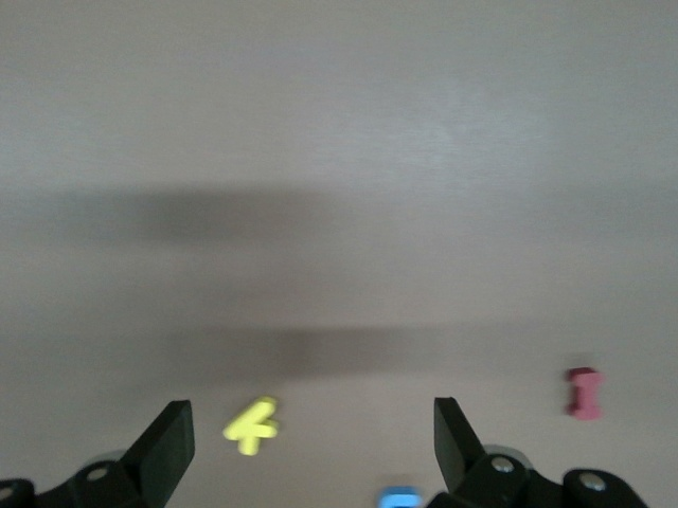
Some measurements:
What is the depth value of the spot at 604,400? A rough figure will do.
26cm.
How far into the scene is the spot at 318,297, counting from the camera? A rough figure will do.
24cm.
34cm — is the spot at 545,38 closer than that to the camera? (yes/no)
Yes
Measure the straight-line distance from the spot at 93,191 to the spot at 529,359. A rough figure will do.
Around 27cm, point to point.
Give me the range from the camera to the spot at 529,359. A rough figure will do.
Somewhere near 25cm.
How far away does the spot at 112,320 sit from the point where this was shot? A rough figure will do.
I'd estimate 23cm.
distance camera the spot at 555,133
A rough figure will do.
23cm.
